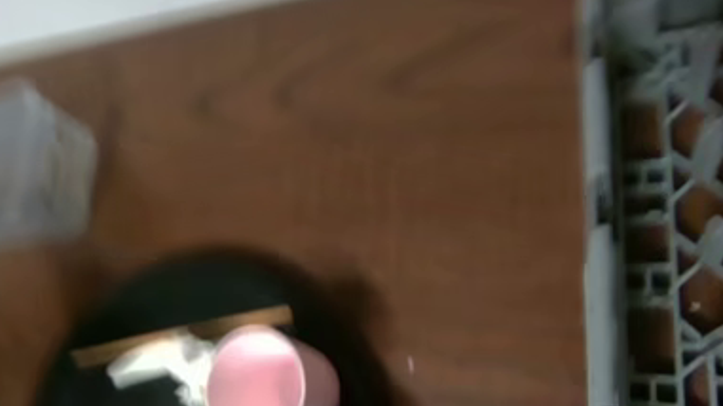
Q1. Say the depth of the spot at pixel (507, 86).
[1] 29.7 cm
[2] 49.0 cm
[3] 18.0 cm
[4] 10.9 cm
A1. 2

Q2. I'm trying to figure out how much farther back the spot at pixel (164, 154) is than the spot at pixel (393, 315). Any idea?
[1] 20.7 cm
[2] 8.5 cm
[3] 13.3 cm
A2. 3

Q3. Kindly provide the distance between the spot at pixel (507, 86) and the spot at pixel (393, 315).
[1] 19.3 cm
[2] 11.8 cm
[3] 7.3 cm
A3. 1

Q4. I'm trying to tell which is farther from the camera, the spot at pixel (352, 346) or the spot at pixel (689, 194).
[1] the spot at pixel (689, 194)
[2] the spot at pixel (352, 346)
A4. 2

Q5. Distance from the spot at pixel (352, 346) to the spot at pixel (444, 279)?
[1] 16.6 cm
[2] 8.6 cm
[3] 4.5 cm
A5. 2

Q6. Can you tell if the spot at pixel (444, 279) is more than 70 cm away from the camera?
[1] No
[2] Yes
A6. 1

